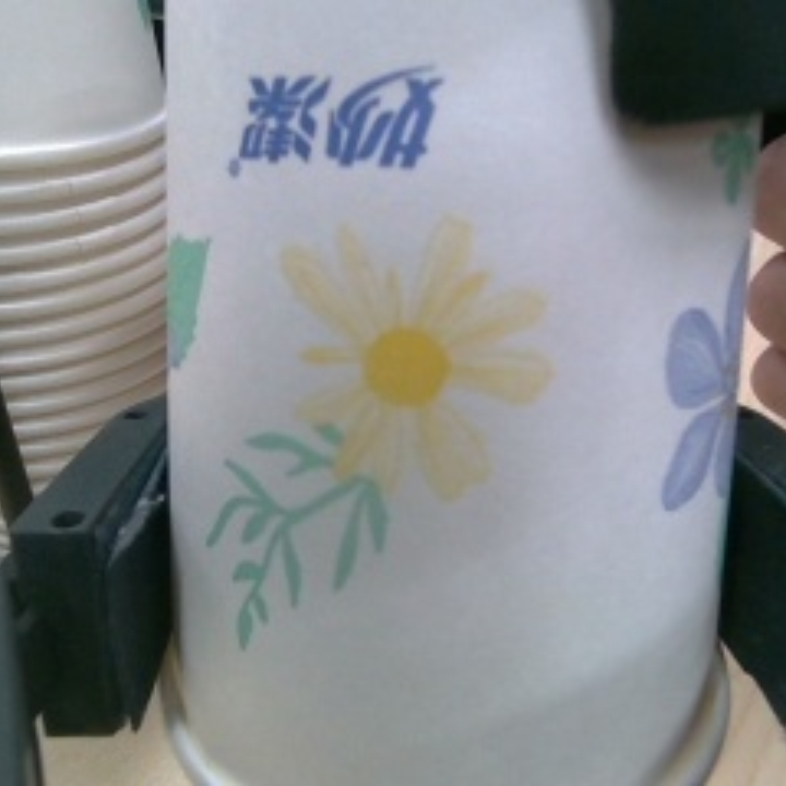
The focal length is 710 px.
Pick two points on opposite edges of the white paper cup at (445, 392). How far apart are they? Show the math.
True size: about 4.5 cm
Edges: (173, 391), (733, 394)
Apparent size = sqrt((733 - 173)^2 + (394 - 391)^2) = 560 px
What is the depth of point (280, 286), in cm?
5.0
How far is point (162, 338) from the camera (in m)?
0.155
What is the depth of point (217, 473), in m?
0.057
